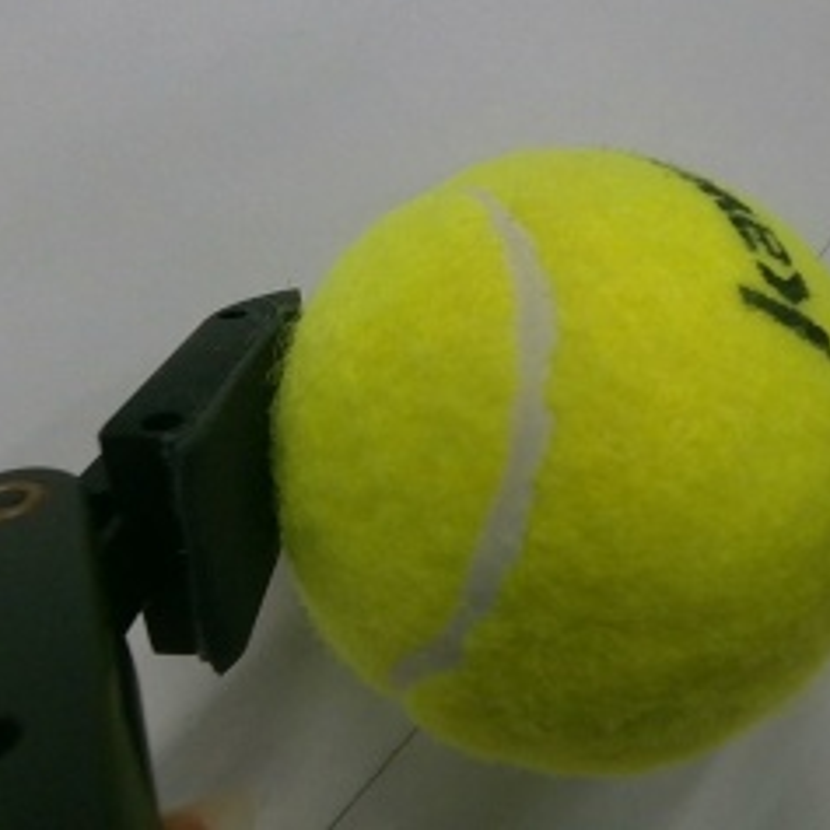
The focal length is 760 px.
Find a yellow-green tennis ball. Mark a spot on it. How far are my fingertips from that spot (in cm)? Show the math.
Where the fingertips would meet: at (548, 377), depth ≈ 10.8 cm
Yellow-green tennis ball: at (583, 432), depth ≈ 5.0 cm
Ahead = object depth − fingertip depth = 5.0 − 10.8 = -5.8 cm
Right of the fingertips ≈ 0.0 cm
Down from the fingertips ≈ 0.6 cm
Straight-line distance = √(ahead² + right² + down²) = √((-5.8)² + 0.0² + 0.6²) = 5.8 cm
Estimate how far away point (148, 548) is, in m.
0.07
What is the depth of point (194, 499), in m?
0.07
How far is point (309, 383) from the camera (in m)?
0.06
